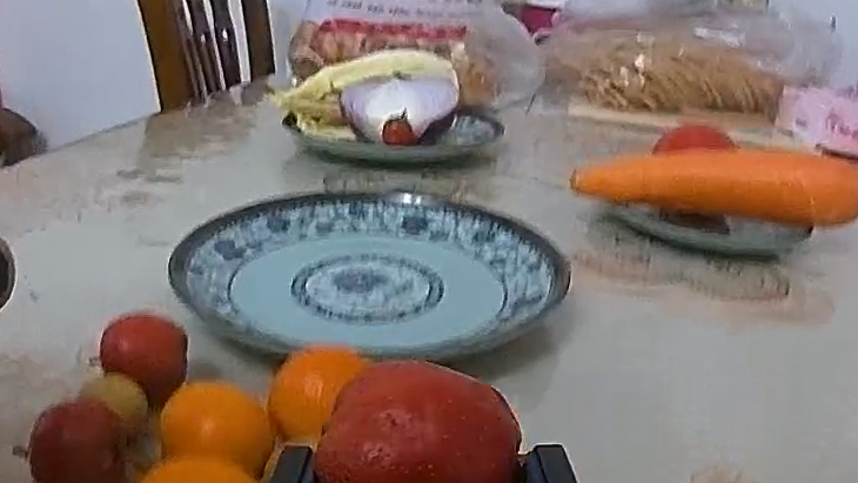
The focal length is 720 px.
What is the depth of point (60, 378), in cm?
24.6
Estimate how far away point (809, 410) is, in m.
0.254
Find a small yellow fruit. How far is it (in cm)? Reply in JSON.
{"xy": [115, 390], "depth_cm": 21.1}
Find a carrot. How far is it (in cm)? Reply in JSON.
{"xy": [729, 183], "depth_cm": 39.4}
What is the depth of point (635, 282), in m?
0.357
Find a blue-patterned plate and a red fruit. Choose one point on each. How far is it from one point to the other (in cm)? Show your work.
Blue-patterned plate: pixel (382, 273), depth ~ 33.6 cm
Red fruit: pixel (415, 458), depth ~ 10.6 cm
Gap across the image ~ 3.6 cm
Depth gap = 33.6 - 10.6 = 23.0 cm
Straight-line distance = sqrt(gap across the image**2 + depth gap**2) = sqrt(3.6**2 + 23.0**2) = 23.3 cm
